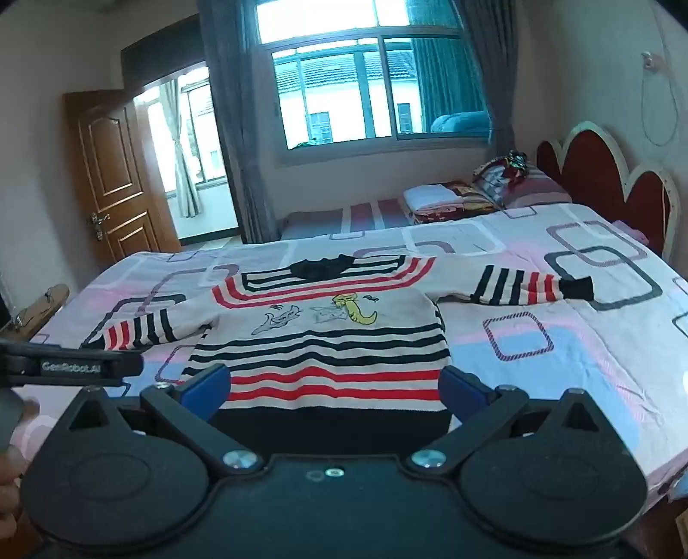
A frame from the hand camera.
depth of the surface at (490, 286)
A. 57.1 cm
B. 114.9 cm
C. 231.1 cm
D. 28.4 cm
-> A
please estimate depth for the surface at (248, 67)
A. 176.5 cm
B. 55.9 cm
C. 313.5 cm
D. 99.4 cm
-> A
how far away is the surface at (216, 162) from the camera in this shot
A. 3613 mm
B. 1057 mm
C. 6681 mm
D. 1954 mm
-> A
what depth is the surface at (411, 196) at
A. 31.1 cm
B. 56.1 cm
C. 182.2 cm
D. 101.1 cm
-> C
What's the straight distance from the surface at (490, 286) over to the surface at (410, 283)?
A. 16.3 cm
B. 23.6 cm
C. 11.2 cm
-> A
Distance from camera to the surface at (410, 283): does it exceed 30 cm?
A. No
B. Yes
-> B
